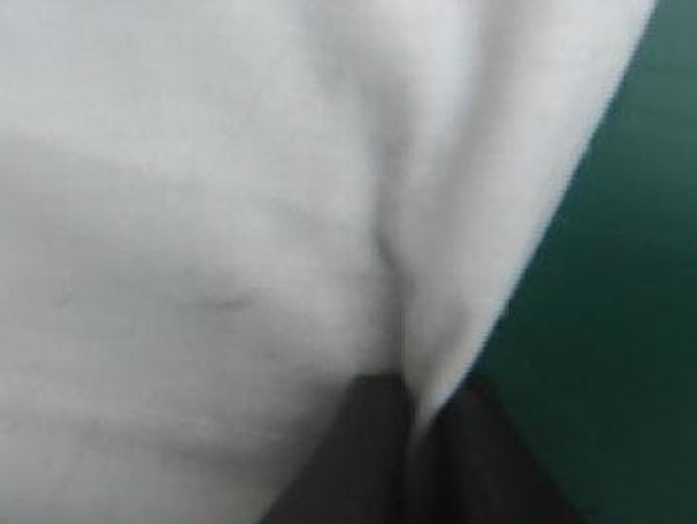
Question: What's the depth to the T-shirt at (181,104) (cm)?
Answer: ~10.1 cm.

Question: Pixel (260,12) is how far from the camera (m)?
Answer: ~0.097 m.

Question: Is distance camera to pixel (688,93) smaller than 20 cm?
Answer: Yes.

